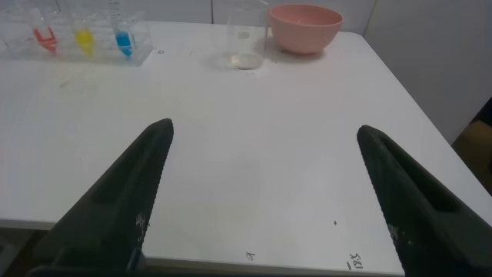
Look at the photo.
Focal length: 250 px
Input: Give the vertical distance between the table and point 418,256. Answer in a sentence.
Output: Point 418,256 is 14.2 cm above the table.
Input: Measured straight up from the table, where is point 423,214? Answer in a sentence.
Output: Relative to the table, the height of point 423,214 is 15.5 cm.
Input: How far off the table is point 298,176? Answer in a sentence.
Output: Point 298,176 is 0.0 cm above the table.
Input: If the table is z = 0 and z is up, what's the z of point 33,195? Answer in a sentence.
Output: Point 33,195 is 0.0 cm above the table.
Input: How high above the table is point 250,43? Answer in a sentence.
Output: Measured up from the table, point 250,43 is at 3.2 cm.
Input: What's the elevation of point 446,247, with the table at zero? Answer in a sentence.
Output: Point 446,247 is 15.6 cm above the table.
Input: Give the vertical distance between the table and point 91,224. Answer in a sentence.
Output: Point 91,224 is 15.6 cm above the table.
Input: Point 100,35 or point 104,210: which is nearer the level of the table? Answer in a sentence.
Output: The one that's lower is point 100,35.
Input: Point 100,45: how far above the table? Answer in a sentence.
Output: Point 100,45 is 2.8 cm above the table.
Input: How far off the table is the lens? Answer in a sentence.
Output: The camera is 22.1 cm above the table.
